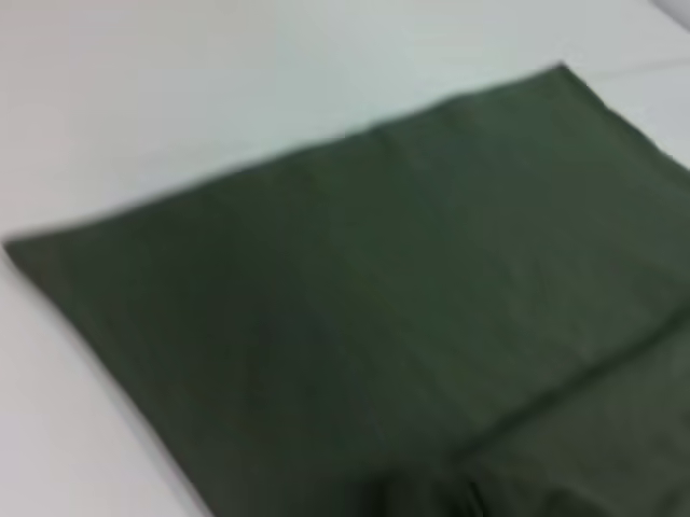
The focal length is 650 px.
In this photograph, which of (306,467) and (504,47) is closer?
(306,467)

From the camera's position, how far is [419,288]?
0.383m

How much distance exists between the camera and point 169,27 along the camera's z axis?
1.536ft

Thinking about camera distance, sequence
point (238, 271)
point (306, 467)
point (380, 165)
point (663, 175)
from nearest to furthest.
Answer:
point (306, 467)
point (238, 271)
point (380, 165)
point (663, 175)

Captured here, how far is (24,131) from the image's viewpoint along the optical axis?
360 millimetres

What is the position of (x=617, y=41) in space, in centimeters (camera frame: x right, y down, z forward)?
(30.4, -24.1, 72.2)

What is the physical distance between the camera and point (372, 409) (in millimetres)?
317

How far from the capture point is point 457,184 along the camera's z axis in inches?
18.11

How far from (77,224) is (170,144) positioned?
3.35 inches

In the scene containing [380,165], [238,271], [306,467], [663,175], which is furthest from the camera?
[663,175]

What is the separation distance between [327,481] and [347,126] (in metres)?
0.261

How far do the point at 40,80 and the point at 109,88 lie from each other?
0.125 feet

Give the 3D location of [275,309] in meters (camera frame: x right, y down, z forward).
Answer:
(-0.032, 0.024, 0.337)

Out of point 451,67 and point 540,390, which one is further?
point 451,67

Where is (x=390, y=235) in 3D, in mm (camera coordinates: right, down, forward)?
(33, -17, 404)

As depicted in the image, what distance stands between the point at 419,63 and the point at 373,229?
0.709ft

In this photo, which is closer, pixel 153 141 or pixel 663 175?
pixel 153 141

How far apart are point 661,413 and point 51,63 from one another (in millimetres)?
416

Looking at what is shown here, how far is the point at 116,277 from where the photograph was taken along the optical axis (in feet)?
1.042

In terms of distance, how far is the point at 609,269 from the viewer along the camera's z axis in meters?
0.452

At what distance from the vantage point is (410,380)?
33.6 centimetres

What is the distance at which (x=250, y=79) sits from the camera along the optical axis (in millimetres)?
461
